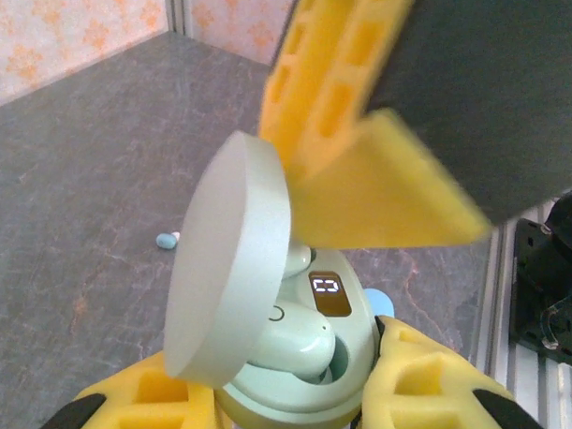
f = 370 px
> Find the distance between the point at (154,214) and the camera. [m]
Estimated at 0.438 m.
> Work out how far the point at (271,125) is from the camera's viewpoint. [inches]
Somewhere near 3.8 in.
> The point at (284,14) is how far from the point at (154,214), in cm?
Best guess: 49.2 cm.
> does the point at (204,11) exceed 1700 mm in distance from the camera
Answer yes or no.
no
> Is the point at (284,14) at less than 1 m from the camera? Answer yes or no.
yes
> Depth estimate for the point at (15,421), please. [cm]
The depth is 28.2 cm.
